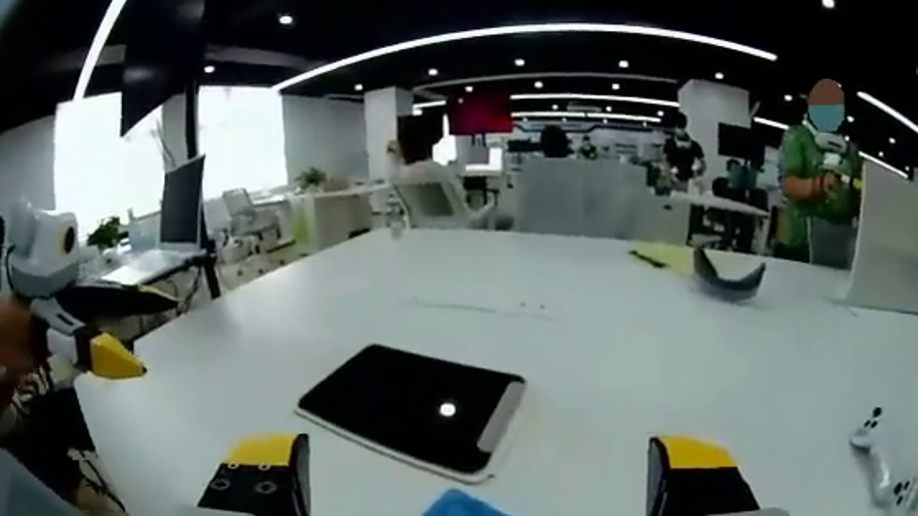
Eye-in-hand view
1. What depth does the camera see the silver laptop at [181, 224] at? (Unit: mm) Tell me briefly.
699 millimetres.
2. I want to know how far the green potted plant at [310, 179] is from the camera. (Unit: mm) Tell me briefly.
Estimated at 3934 millimetres.
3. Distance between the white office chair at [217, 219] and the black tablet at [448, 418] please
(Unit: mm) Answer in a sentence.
I'd say 5017 millimetres.
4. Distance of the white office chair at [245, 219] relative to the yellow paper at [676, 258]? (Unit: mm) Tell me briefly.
Approximately 4263 millimetres.
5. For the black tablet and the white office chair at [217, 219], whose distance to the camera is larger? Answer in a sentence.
The white office chair is further.
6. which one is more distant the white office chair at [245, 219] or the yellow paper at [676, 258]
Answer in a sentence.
That would be the white office chair.
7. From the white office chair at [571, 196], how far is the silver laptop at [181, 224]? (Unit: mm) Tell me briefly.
approx 1195 millimetres
